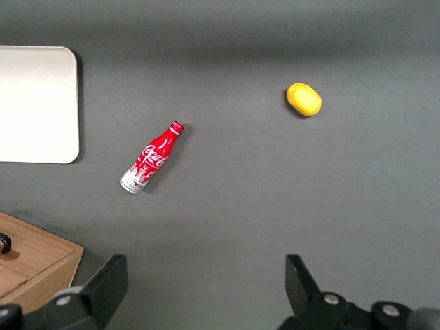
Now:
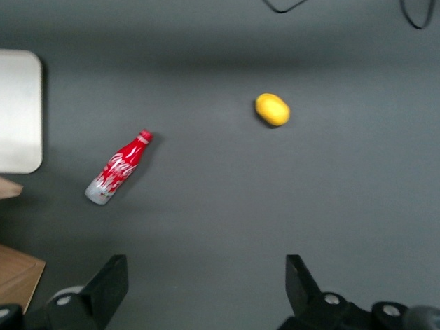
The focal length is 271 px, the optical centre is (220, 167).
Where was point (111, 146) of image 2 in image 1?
[144, 137]
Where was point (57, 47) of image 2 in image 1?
[91, 41]
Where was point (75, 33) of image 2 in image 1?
[107, 26]
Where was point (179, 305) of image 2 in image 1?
[209, 291]
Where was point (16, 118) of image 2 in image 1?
[55, 111]
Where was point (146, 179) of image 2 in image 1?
[178, 170]
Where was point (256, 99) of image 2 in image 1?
[288, 89]
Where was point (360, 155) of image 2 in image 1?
[395, 145]
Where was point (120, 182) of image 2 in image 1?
[153, 173]
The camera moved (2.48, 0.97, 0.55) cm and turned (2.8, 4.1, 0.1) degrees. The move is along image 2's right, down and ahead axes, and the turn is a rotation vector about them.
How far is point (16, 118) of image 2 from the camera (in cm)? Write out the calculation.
Same point in image 1: (55, 111)
Lens distortion: small
Corrected for the turn = (55, 111) rotated by (-2.8, -4.1, -0.1) degrees = (29, 123)
Parallax in x = 29 - 16 = 13 px
Pixels from centre = 29 - 220 = -191 px
Depth = (focal length * move right - pixels from centre * move ahead) / parallax = (271 * 2.48 - (-191) * 0.55) / 13 = (672.08 - (-105.05)) / 13 = 777.13 / 13 = 59.8 cm
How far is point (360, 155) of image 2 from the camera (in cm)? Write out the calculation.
Same point in image 1: (395, 145)
Lens distortion: small
Corrected for the turn = (395, 145) rotated by (-2.8, -4.1, -0.1) degrees = (368, 159)
Parallax in x = 368 - 360 = 8 px, too small to triangulate
Estimated depth ~ 65.1 cm
